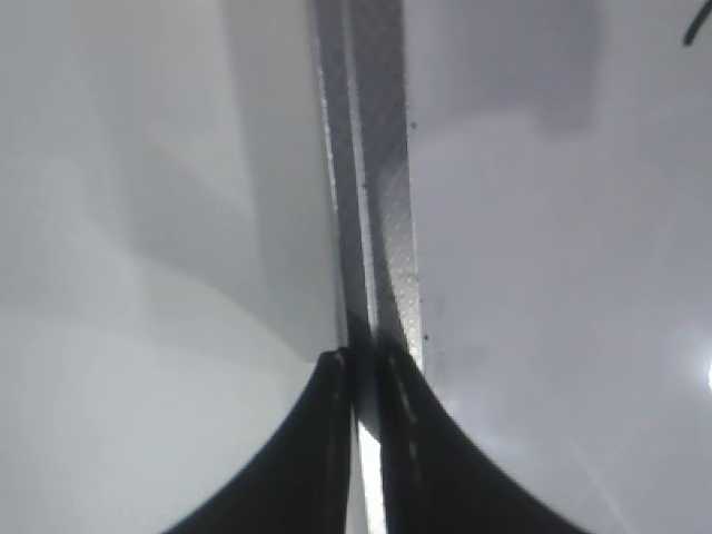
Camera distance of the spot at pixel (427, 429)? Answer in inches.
3.3 in
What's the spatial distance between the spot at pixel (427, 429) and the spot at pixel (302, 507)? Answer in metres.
0.025 m
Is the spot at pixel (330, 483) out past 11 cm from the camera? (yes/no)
No
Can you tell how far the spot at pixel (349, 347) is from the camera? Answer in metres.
0.121 m
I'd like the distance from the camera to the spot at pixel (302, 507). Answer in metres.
0.068 m
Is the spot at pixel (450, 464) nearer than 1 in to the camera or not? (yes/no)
No
